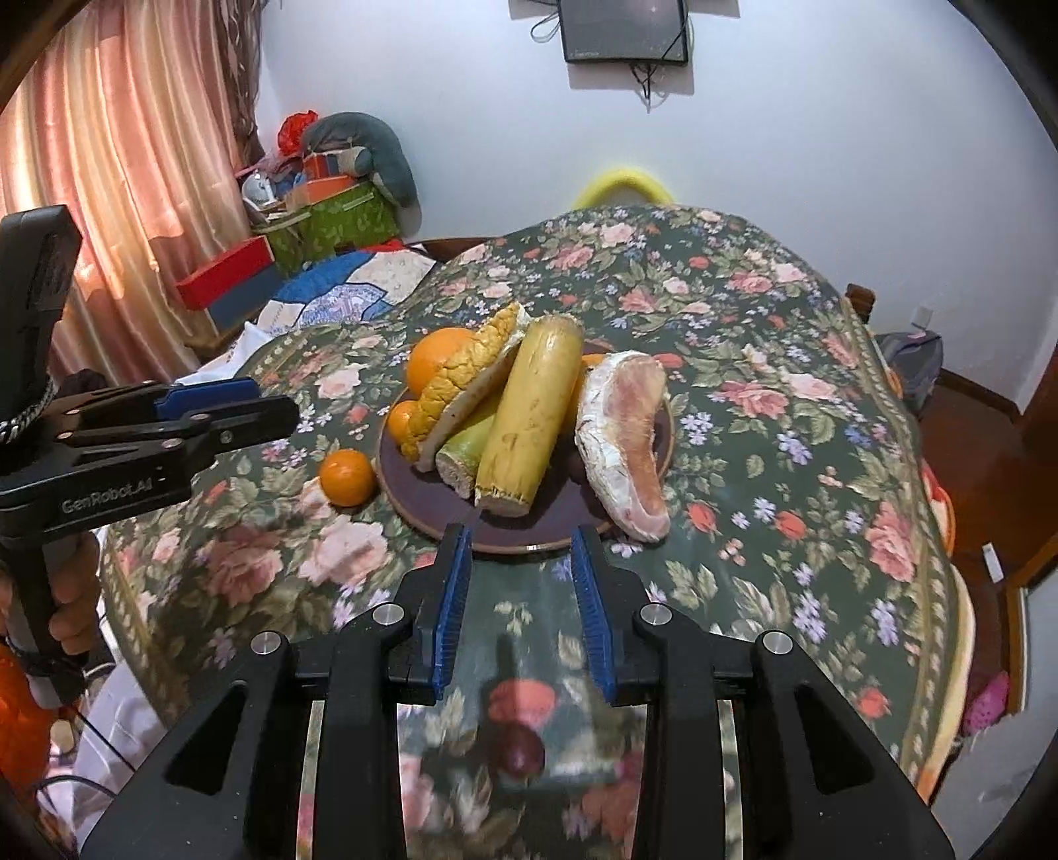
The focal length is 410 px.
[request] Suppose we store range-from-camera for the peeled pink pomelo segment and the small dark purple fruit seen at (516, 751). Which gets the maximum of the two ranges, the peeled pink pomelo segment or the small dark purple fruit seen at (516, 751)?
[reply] The peeled pink pomelo segment.
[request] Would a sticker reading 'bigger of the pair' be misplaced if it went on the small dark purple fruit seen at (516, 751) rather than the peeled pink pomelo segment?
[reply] Yes.
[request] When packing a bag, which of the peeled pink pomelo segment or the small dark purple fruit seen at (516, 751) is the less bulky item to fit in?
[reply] The small dark purple fruit.
